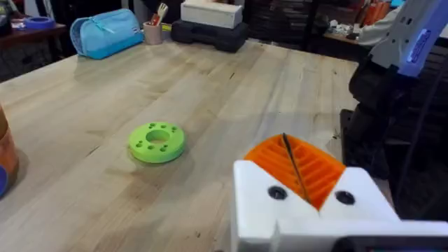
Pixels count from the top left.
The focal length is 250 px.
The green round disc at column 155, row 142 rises 0.021 metres from the work surface.
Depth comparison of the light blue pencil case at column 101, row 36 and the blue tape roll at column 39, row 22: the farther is the blue tape roll.
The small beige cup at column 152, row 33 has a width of 0.052 metres.
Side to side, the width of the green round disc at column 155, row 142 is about 0.085 metres.
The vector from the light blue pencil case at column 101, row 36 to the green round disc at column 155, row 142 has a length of 0.429 metres.
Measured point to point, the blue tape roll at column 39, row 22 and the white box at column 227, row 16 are 0.959 metres apart.
